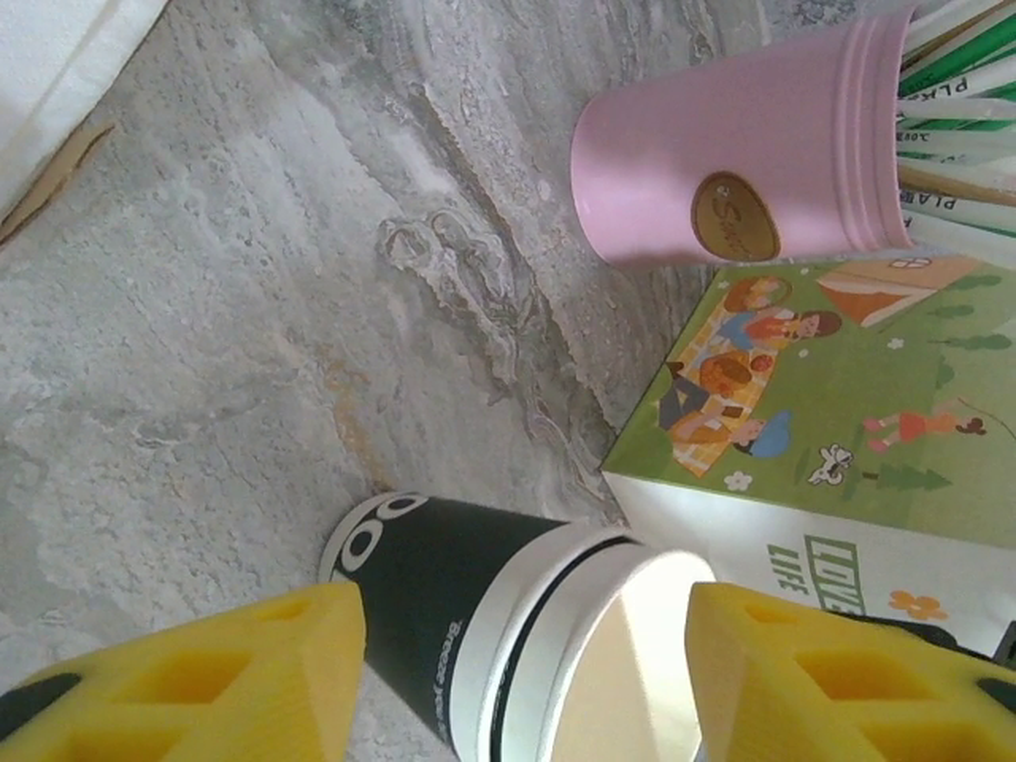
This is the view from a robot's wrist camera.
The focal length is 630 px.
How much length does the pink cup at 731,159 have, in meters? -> approximately 0.155 meters
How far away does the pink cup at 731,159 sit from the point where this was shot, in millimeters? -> approximately 282 millimeters
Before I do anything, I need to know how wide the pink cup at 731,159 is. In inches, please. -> approximately 3.8 inches
